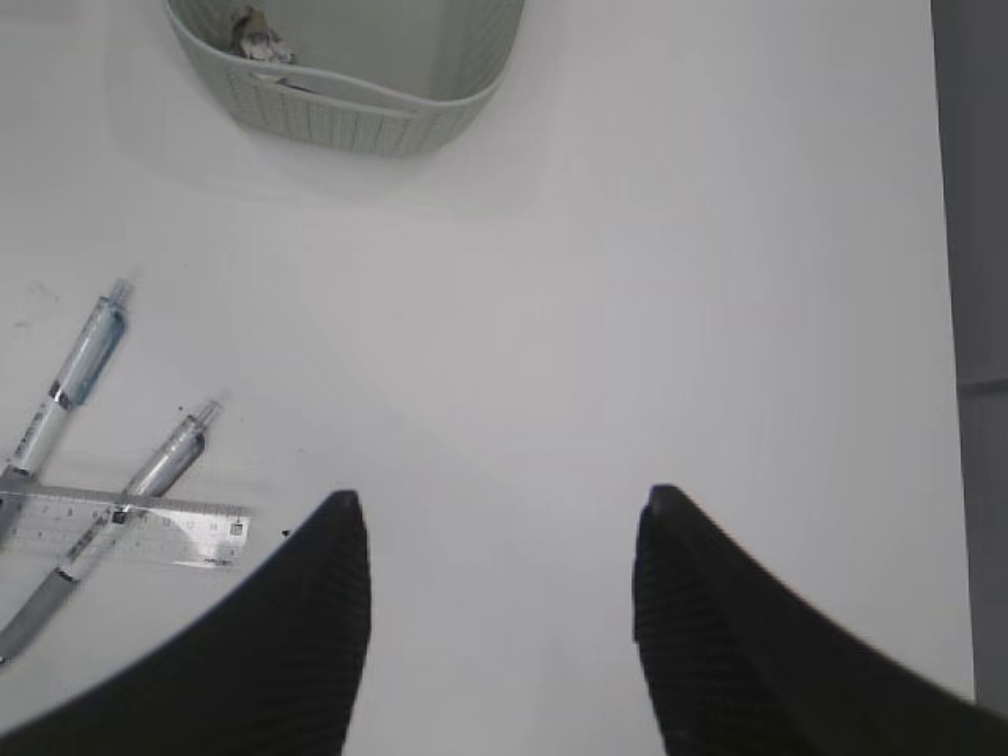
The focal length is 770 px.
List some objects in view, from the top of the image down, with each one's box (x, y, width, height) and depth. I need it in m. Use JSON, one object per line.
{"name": "gray plastic basket", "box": [164, 0, 360, 156], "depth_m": 0.421}
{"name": "pen", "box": [0, 280, 129, 259], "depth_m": 0.361}
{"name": "pen", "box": [0, 400, 220, 265], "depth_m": 0.361}
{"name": "clear plastic ruler", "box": [0, 479, 250, 90], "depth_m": 0.343}

